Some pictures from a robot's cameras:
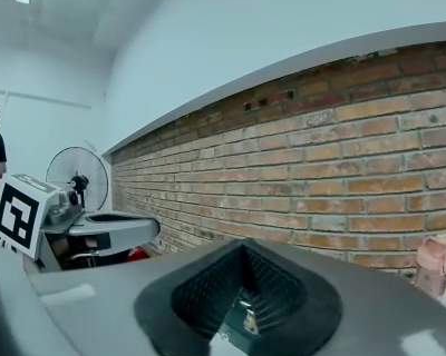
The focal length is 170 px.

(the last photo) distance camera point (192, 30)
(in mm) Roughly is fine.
748
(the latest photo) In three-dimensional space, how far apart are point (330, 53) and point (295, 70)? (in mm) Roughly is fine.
137
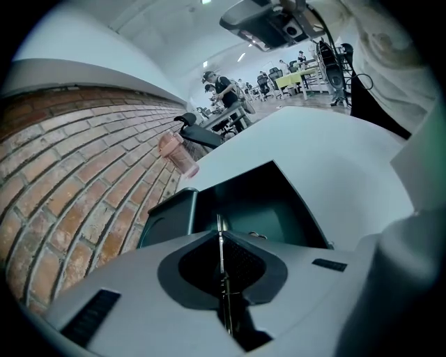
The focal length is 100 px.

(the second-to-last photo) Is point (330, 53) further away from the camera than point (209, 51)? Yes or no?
No
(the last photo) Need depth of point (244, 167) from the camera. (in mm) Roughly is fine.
276
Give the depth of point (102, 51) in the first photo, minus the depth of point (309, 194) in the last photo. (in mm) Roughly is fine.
1921
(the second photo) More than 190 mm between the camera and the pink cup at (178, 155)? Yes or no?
Yes
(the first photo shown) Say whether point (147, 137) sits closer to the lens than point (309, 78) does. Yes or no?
No
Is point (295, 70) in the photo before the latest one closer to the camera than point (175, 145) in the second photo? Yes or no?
No
